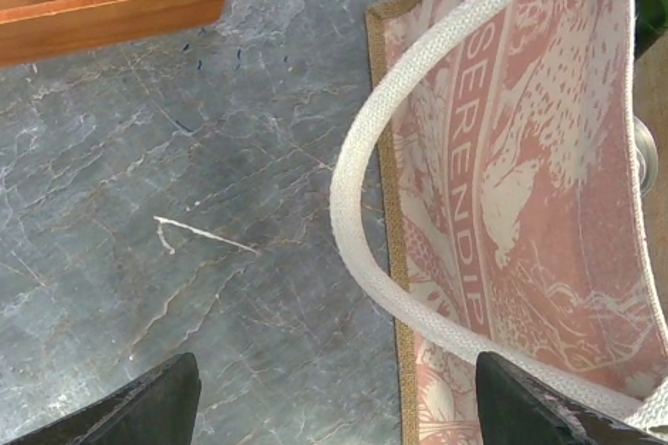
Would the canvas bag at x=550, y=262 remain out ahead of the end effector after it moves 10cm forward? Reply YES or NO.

NO.

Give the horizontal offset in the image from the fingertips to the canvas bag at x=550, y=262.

Looks like 8.2cm right.

